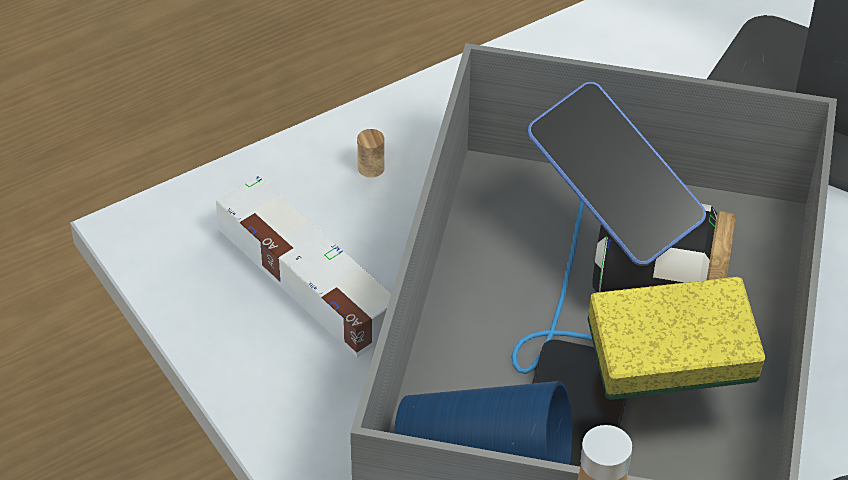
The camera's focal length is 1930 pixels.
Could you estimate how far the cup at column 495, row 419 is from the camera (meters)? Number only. 1.36
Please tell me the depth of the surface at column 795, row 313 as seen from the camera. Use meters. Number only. 1.52
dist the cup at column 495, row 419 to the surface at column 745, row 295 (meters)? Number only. 0.21
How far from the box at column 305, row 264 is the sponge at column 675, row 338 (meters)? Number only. 0.31
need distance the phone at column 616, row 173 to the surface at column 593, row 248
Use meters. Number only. 0.11
